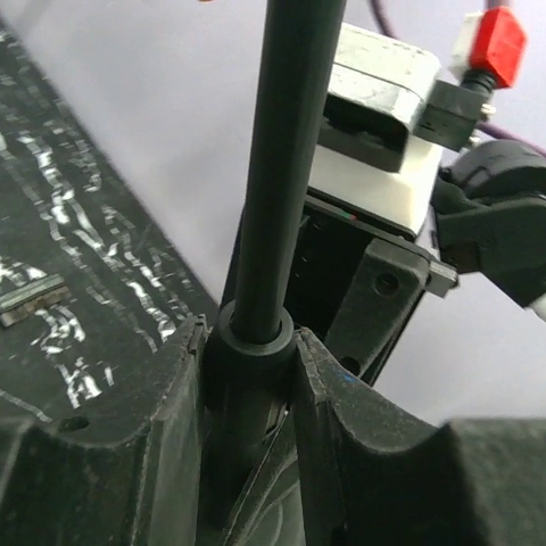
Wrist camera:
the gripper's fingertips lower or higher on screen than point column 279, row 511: higher
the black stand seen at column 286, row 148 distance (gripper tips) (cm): 7.8
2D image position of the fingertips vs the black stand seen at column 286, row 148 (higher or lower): lower
